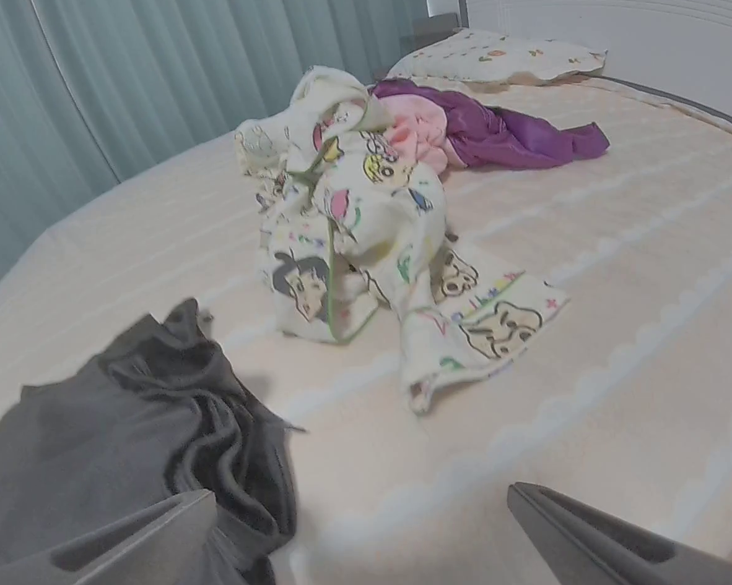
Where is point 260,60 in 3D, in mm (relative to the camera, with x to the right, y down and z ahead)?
(-458, -1059, 1253)

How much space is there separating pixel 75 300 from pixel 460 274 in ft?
1.611

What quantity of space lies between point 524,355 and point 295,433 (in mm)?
134

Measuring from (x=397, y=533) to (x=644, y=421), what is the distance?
0.132m

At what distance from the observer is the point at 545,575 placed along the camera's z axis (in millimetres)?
86

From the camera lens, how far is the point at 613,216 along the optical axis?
253mm

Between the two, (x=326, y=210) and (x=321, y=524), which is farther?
(x=326, y=210)

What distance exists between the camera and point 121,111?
1118 millimetres

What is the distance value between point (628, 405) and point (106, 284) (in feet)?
1.766

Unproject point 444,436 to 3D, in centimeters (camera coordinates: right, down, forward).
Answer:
(3.9, 6.8, 14.2)

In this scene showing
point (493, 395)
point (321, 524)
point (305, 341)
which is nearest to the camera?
point (321, 524)

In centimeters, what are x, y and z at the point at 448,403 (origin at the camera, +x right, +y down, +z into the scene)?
(4.3, 5.6, 15.5)

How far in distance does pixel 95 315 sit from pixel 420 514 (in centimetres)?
39.9

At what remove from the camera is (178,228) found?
431mm

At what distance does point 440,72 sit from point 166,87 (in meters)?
1.146

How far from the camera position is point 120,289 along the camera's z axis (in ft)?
1.094

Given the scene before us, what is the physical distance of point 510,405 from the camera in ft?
0.483

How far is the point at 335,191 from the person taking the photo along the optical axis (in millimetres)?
217

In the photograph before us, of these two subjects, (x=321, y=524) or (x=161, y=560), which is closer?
(x=161, y=560)

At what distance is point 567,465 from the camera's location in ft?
0.386

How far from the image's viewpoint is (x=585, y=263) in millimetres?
215

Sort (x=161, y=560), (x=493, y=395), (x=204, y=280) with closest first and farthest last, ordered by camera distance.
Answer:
(x=161, y=560)
(x=493, y=395)
(x=204, y=280)

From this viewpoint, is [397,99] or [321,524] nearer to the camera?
[321,524]
